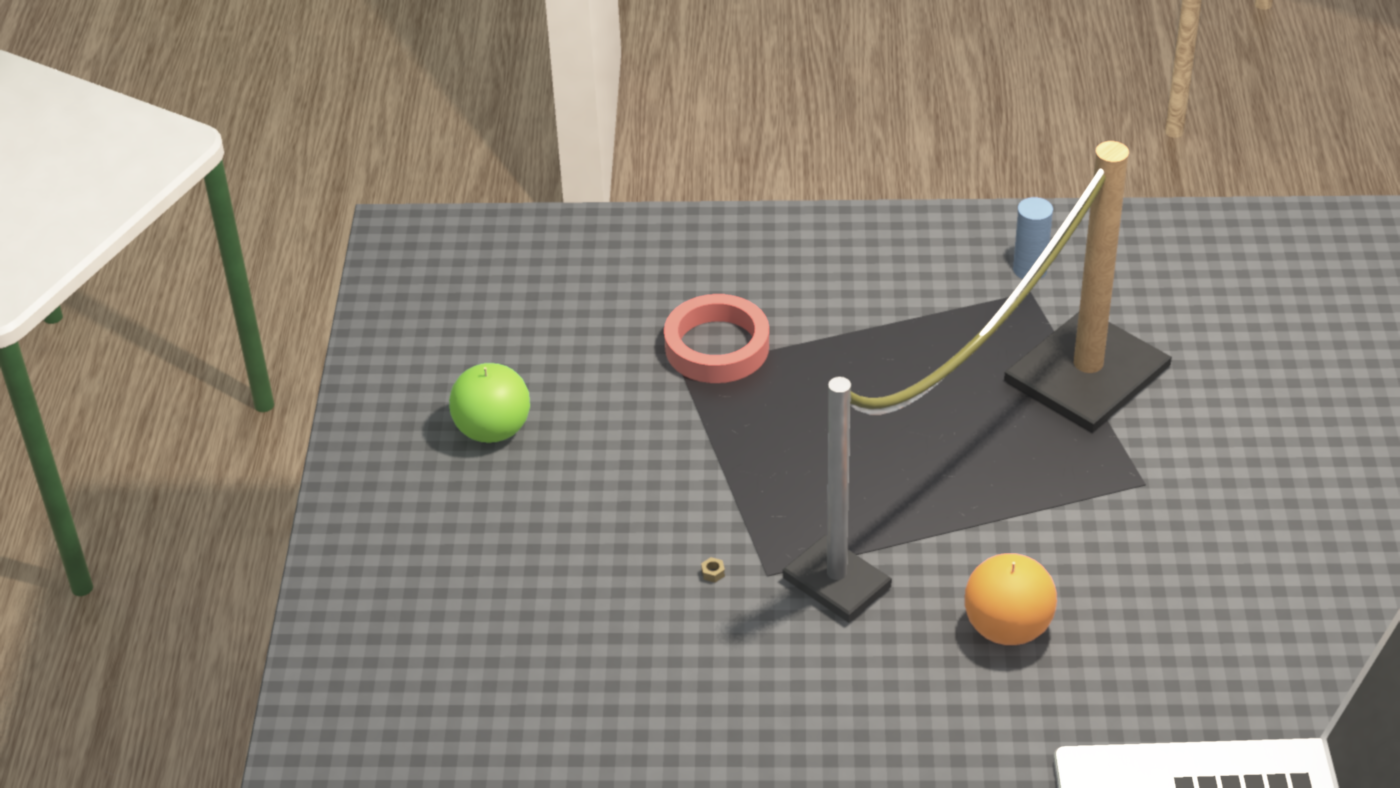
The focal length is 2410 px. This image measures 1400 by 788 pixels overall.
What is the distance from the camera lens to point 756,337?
2.354 m

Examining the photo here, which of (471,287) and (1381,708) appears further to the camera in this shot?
(471,287)

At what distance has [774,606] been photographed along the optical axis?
7.014 ft

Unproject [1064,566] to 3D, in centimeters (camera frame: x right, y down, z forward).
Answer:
(32.7, 15.5, 216.2)

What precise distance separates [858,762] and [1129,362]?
0.541 meters

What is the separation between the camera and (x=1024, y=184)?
3.606m

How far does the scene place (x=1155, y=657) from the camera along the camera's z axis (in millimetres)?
2083

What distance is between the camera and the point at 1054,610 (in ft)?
6.804

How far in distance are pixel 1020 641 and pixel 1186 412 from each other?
0.354m

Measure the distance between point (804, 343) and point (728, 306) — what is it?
0.084 m

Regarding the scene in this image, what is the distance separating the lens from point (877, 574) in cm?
214.0

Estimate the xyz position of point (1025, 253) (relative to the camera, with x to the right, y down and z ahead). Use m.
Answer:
(0.326, -0.141, 2.417)

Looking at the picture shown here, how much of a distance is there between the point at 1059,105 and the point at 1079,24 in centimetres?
22.0

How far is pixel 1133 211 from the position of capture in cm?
251.3

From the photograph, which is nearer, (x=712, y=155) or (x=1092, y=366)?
(x=1092, y=366)

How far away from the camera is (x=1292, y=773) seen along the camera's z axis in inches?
77.73

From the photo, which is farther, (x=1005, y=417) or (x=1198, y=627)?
(x=1005, y=417)
